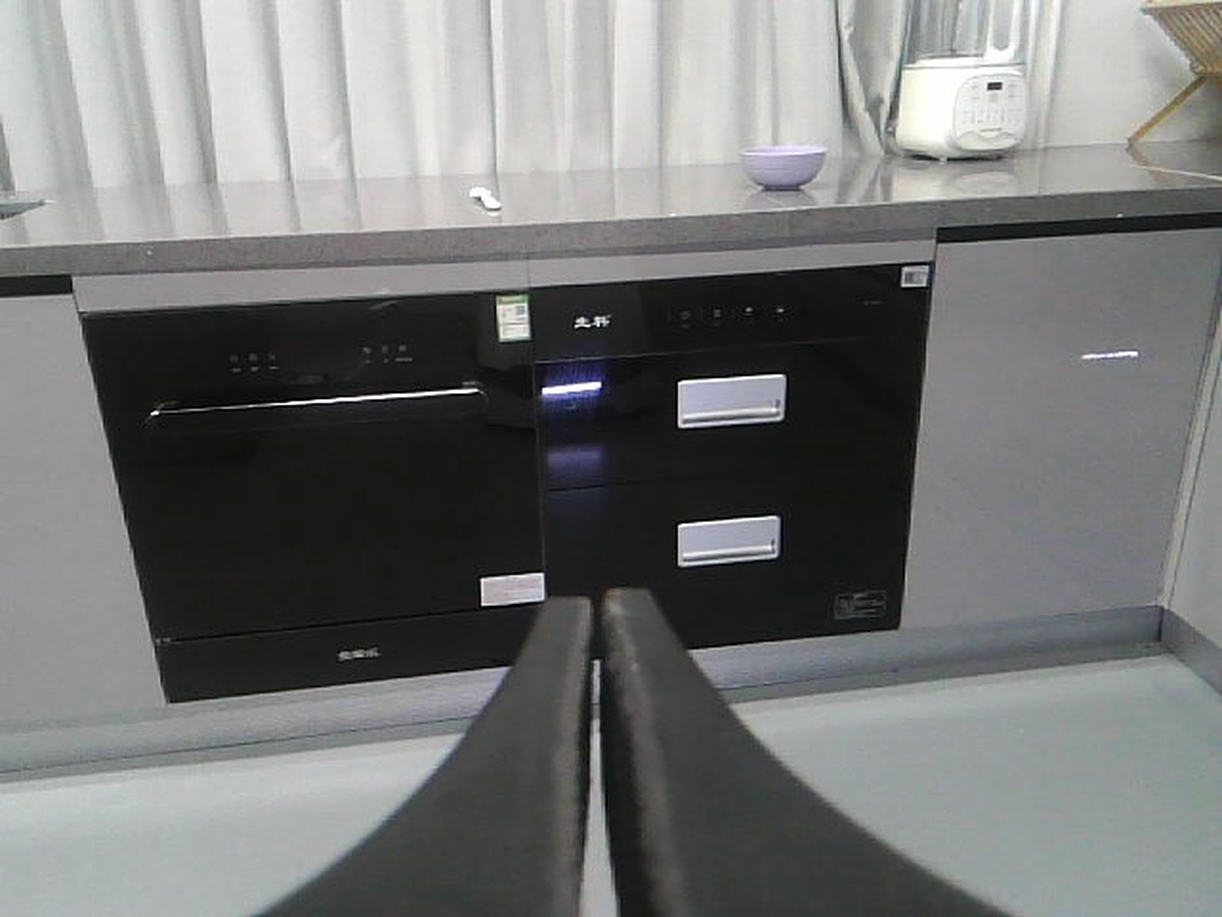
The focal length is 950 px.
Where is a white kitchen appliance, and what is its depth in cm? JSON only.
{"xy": [961, 104], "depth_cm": 171.1}
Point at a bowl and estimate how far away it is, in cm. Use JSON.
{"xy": [787, 167], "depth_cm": 144.0}
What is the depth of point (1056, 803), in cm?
139.7
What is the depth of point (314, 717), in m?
1.528
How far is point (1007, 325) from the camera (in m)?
1.423
